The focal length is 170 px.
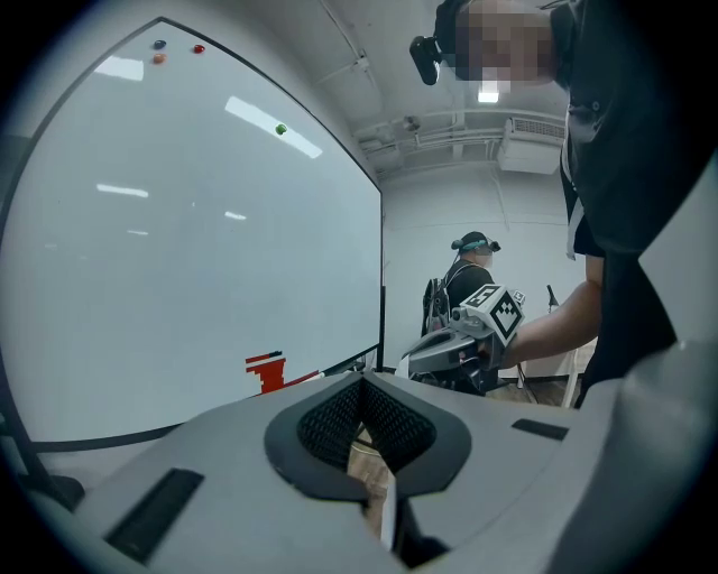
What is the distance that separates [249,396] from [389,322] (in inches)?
86.37

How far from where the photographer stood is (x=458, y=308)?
0.260 meters

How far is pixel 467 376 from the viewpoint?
8.20 inches

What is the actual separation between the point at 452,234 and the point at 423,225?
428 millimetres

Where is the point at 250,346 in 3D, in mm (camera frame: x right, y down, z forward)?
(-236, 131, 323)

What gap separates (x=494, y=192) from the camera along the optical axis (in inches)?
72.88

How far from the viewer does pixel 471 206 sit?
1.990 meters

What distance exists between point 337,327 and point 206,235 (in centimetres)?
47.4

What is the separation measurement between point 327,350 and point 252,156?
1.951ft

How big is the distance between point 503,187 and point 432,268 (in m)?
1.644

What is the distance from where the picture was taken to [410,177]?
235.9 cm

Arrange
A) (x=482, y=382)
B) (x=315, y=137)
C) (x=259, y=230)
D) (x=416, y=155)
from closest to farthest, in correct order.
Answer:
(x=482, y=382) < (x=259, y=230) < (x=315, y=137) < (x=416, y=155)

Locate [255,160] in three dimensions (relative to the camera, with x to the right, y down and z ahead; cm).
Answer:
(-24.5, -29.9, 30.8)

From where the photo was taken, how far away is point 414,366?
0.217m

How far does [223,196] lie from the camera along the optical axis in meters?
0.263

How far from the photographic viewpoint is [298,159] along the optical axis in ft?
1.383

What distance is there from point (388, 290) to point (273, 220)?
7.048 ft

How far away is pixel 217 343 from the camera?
26.1 cm

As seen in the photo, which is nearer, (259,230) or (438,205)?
(259,230)

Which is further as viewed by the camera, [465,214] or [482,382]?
[465,214]

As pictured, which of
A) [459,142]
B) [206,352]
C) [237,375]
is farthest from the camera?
[459,142]

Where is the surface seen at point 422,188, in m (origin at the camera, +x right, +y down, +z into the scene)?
(0.961, -1.495, 2.281)

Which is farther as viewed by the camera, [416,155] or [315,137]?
[416,155]
